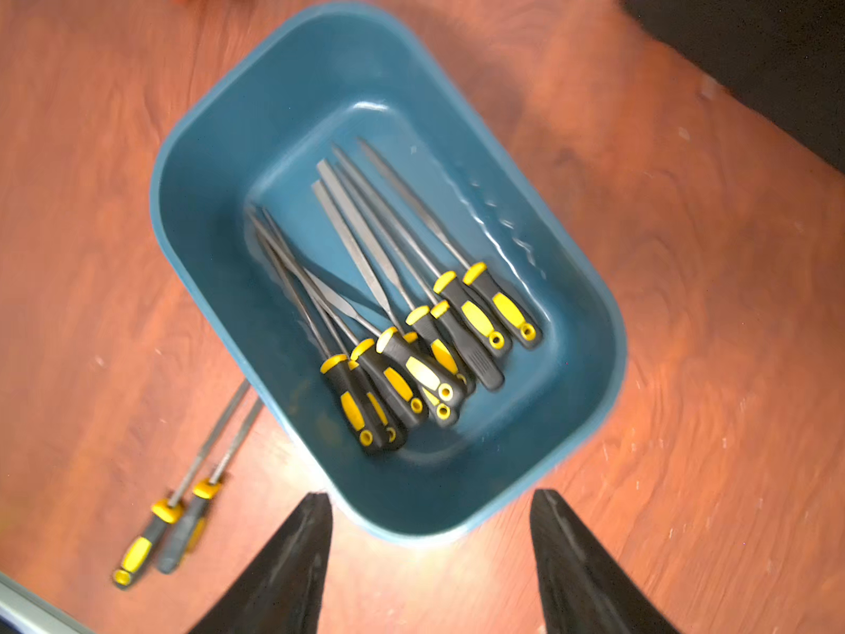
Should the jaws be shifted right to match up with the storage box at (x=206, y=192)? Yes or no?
No

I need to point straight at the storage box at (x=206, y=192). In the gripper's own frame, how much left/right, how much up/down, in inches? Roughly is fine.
left by 6, up by 2

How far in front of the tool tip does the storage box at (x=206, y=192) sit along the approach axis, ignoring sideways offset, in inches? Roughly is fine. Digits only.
7

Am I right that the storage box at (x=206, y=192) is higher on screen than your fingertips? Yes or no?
Yes

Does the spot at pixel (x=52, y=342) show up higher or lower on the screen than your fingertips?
Higher

